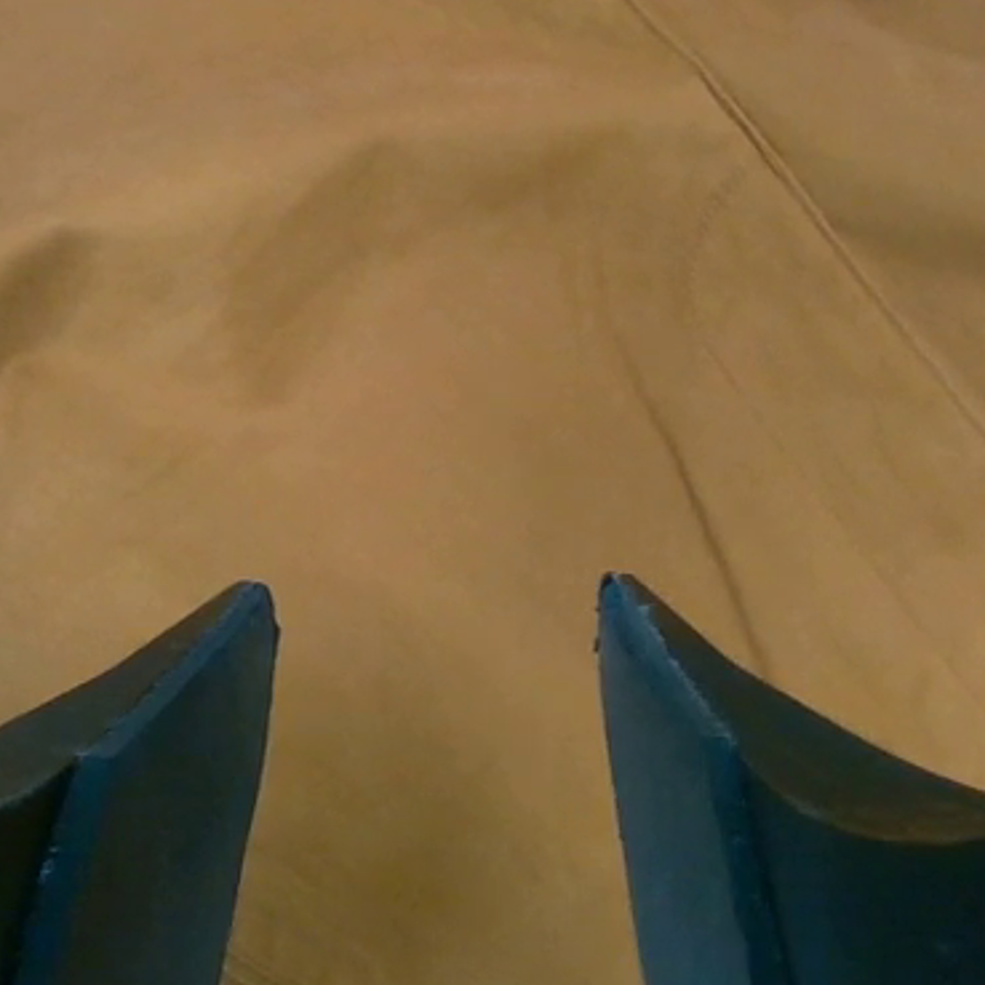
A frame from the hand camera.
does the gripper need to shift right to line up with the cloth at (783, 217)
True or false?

true

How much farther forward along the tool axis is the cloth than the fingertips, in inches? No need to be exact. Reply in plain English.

Around 5 inches forward.

